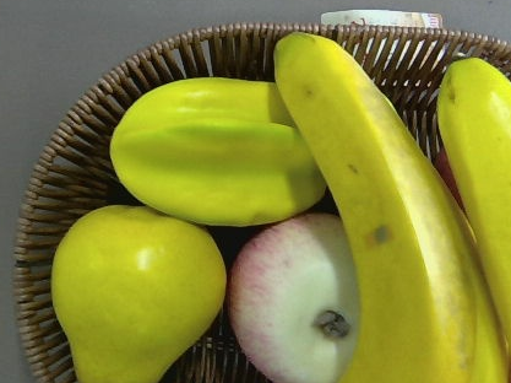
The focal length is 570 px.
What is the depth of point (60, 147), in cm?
27.0
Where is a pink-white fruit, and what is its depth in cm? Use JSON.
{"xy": [292, 280], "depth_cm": 23.1}
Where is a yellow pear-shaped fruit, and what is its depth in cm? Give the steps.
Position in the image: (136, 273)
Edges: (71, 351), (189, 223)
Apparent size = √((189 - 71)² + (351 - 223)²) = 174 px
True size ≈ 7.6 cm
Distance = focal length × true size / apparent size = 570 × 7.6 / 174 = 24.9 cm
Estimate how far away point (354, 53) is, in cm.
28.1
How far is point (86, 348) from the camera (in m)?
0.240
